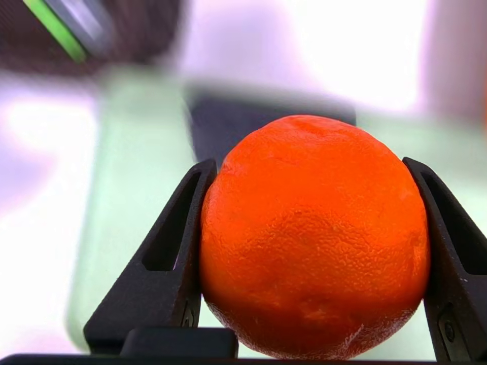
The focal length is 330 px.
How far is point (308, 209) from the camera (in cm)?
7.9
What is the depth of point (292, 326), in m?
0.077
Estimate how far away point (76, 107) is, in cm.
33.6
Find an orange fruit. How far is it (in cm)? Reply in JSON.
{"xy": [316, 249], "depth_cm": 7.7}
